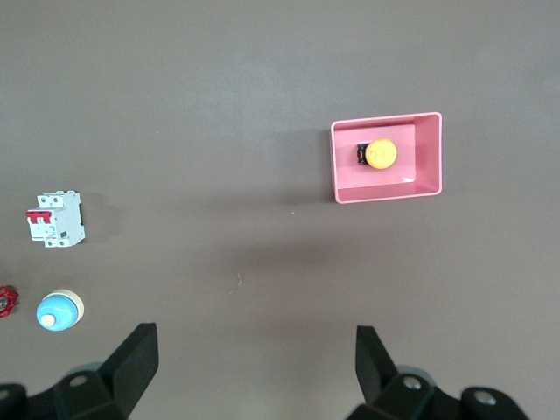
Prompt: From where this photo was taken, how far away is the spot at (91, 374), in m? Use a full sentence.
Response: Relative to the camera, the spot at (91, 374) sits at a depth of 0.111 m.

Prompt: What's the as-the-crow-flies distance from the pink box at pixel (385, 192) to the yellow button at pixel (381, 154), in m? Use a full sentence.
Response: The segment joining the pink box at pixel (385, 192) and the yellow button at pixel (381, 154) has a length of 0.072 m.

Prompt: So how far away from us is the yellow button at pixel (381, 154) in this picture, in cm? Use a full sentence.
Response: Looking through the camera, the yellow button at pixel (381, 154) is about 43.0 cm away.

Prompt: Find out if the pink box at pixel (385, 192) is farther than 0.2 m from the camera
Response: yes

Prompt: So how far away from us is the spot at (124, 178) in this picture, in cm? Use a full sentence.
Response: The range from the camera to the spot at (124, 178) is 51.6 cm.

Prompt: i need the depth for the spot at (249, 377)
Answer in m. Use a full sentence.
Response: From the lens, the spot at (249, 377) is about 0.587 m away.

